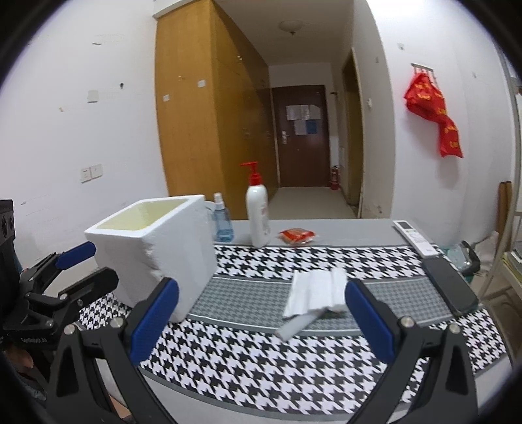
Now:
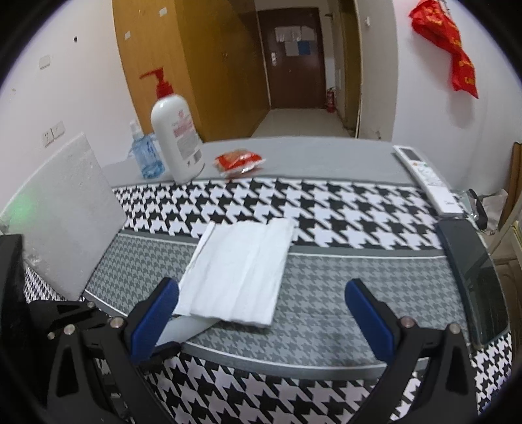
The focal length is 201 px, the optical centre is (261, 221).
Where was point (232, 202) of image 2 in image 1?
[302, 260]
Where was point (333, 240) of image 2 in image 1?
[365, 276]
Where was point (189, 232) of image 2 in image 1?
[280, 276]
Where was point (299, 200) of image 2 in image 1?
[342, 258]
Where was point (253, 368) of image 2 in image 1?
[344, 334]
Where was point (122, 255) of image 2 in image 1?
[226, 291]
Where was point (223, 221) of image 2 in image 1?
[301, 270]
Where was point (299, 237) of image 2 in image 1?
[348, 276]
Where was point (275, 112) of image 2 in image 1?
[284, 189]
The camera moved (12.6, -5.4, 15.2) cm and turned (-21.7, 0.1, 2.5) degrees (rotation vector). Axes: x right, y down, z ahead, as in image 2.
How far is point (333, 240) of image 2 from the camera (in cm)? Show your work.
Same point in image 1: (365, 276)
Lens distortion: too large to triangulate
Depth: about 19.6 cm
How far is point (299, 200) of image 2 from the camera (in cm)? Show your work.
Same point in image 1: (342, 258)
Lens distortion: too large to triangulate
Depth: about 24.9 cm
